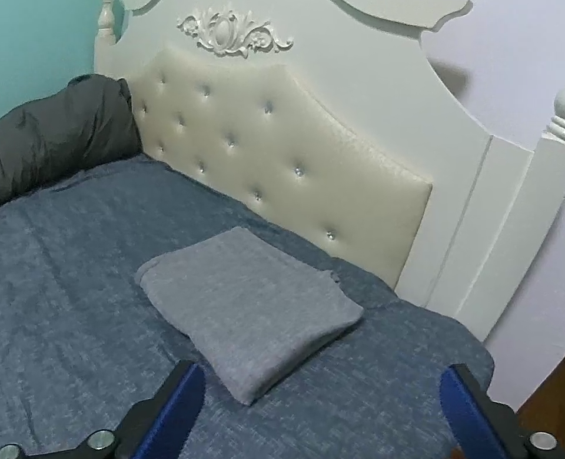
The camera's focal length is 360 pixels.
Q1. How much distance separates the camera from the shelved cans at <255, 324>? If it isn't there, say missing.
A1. missing

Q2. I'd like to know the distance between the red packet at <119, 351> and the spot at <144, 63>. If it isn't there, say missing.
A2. missing

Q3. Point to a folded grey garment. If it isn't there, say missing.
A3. <256, 305>

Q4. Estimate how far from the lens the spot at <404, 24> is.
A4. 46.5 centimeters

